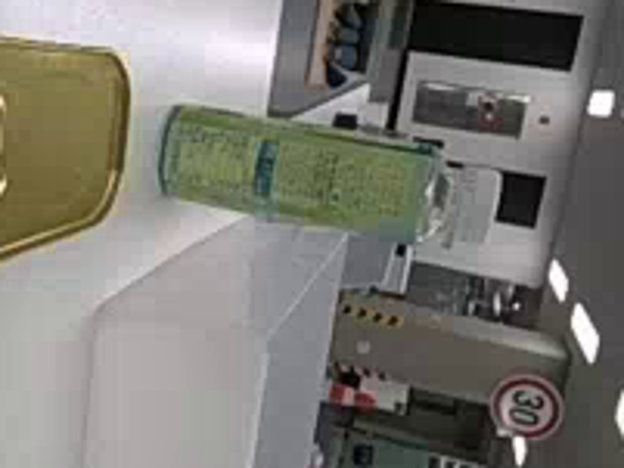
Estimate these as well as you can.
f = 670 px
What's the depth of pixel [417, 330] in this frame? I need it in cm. I'd say 861 centimetres.
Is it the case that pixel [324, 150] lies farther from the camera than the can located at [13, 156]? Yep
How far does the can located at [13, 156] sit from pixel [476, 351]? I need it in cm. I get 874 centimetres.
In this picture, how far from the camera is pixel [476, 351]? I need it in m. Estimated at 8.53 metres.
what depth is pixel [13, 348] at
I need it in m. Its depth is about 0.27 metres.
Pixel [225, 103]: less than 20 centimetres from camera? Nope
